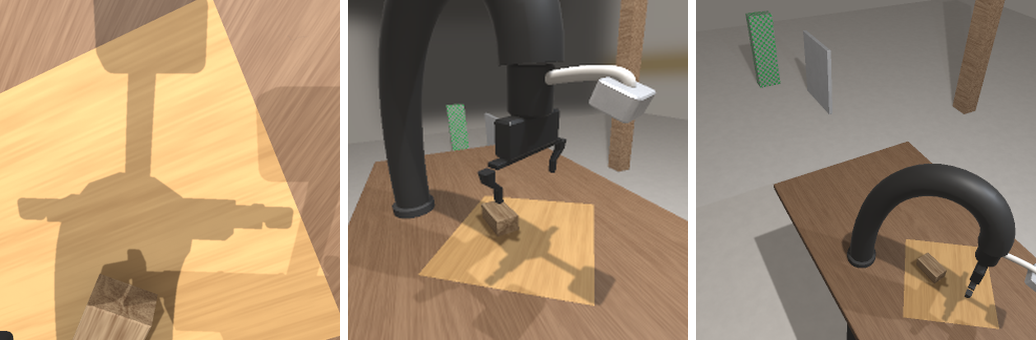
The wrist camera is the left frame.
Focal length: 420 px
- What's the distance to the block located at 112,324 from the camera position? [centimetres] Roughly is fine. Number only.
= 29
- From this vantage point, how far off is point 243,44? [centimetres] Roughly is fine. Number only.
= 24
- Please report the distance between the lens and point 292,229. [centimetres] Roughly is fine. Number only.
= 28
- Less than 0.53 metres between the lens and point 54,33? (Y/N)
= Y
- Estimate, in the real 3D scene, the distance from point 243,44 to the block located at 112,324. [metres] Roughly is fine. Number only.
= 0.20
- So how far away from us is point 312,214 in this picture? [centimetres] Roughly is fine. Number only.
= 28
